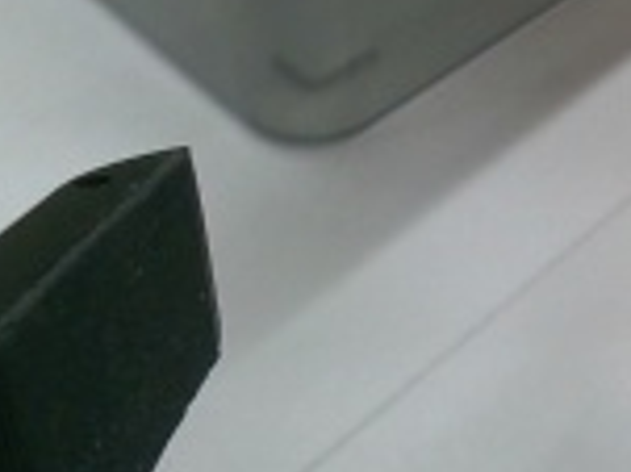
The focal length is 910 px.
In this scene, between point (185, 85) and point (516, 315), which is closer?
point (516, 315)

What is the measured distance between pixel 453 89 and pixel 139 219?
6.35 inches

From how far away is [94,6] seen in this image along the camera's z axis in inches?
10.60

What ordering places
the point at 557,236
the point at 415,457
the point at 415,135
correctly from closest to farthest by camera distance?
the point at 415,457, the point at 557,236, the point at 415,135

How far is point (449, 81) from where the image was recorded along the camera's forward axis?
24.1cm

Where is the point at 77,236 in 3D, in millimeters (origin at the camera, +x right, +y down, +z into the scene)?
(-20, 0, 84)

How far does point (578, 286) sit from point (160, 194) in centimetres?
12.8

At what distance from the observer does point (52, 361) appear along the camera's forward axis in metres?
0.077

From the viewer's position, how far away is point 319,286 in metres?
0.205

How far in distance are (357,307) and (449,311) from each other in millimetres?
20

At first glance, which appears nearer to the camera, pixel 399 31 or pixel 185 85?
pixel 399 31

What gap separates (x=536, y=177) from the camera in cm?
21.9

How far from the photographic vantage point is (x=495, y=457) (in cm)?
17.6

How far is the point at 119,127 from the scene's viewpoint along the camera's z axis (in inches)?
9.46

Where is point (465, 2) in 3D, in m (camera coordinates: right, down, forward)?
(0.038, -0.058, 0.225)

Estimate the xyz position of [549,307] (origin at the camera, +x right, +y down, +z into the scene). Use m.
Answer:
(0.052, 0.016, 0.196)

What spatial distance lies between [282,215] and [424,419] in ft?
0.204

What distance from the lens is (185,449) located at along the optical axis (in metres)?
0.184

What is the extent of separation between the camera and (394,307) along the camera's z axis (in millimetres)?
200

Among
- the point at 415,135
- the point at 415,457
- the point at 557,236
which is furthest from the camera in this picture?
the point at 415,135

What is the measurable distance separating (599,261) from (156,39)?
12.6cm

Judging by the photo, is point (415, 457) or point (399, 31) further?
point (399, 31)

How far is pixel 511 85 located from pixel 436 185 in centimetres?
4.1
